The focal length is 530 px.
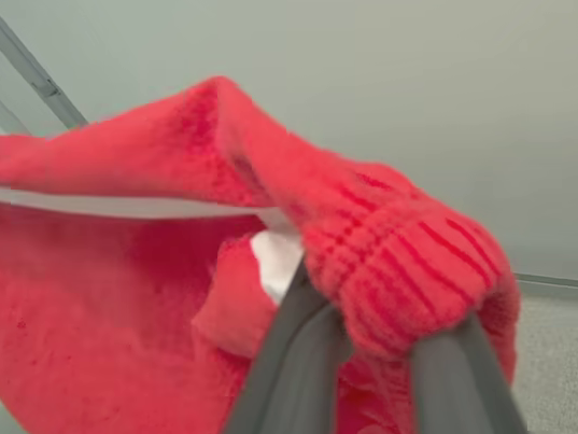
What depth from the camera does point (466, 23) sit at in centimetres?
50.8

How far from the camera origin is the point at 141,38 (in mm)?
792

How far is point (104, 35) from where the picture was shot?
0.828 m

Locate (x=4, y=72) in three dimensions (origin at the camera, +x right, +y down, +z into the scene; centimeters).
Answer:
(-48.8, -25.0, 95.6)

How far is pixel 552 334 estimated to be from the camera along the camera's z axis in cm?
37.1

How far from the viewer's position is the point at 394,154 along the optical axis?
2.271ft

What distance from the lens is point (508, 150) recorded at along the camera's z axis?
595 mm

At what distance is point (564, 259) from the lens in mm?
674

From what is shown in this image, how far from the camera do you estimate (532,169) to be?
23.52 inches

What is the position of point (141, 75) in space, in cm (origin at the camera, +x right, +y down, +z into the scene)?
(-23.0, -22.2, 85.3)

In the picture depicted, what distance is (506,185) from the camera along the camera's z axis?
63.6cm
